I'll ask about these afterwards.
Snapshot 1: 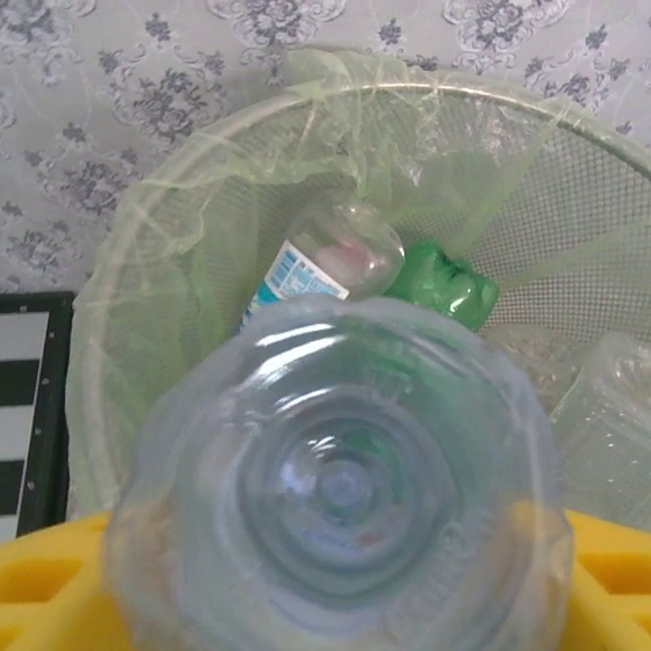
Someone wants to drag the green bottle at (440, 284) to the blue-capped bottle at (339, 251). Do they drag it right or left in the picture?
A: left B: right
A
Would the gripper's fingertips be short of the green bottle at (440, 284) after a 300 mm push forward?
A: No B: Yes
A
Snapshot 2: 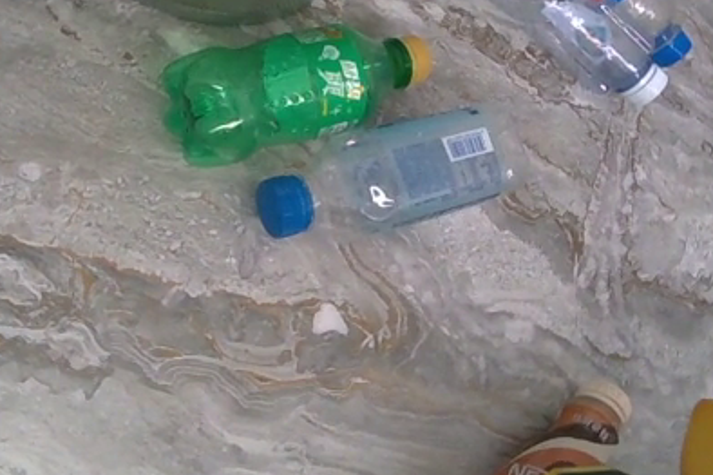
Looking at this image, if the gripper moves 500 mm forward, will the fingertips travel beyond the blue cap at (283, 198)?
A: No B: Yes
B
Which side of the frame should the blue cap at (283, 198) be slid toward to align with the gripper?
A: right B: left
A
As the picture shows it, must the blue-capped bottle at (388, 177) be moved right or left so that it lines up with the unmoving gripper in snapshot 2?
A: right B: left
B
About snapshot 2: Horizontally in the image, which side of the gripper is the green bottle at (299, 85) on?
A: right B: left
B
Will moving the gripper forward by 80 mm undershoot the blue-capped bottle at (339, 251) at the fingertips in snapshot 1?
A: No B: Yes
B
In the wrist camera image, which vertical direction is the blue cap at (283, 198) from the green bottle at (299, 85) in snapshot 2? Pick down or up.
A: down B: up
A
